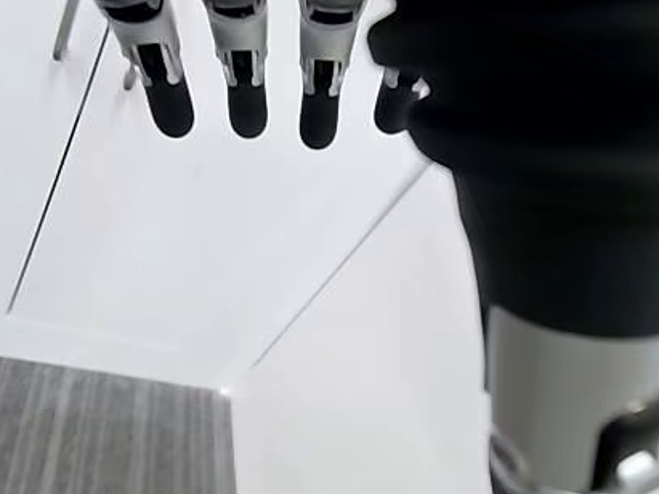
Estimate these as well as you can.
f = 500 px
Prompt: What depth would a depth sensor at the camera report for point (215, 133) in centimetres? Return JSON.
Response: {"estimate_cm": 55.1}

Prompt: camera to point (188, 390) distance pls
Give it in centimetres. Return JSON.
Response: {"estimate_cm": 85.4}

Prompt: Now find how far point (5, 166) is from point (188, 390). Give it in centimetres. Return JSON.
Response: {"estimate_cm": 47.4}

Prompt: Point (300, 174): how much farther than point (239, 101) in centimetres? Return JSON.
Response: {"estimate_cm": 43.0}

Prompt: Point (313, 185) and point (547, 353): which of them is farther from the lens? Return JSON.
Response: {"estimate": "point (313, 185)"}

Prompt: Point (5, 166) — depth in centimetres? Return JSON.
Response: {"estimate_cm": 53.2}

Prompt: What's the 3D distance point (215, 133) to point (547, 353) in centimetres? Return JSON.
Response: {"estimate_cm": 53.0}

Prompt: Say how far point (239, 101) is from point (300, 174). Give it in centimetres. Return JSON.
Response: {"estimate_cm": 43.2}

